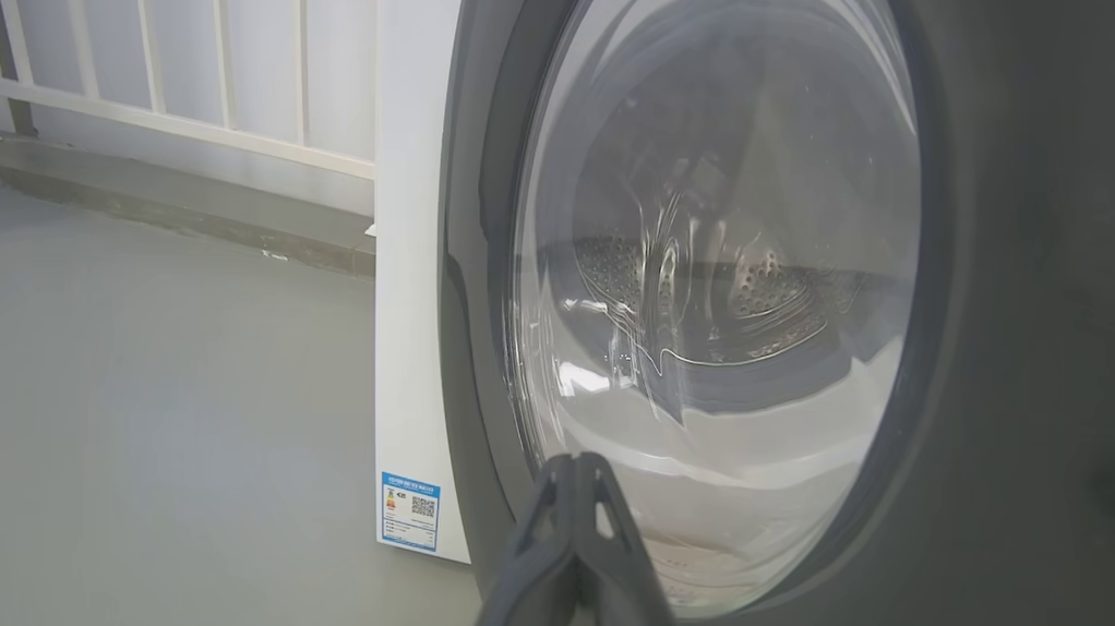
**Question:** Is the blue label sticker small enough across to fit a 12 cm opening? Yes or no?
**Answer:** Yes

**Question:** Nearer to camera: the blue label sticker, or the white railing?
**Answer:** The blue label sticker

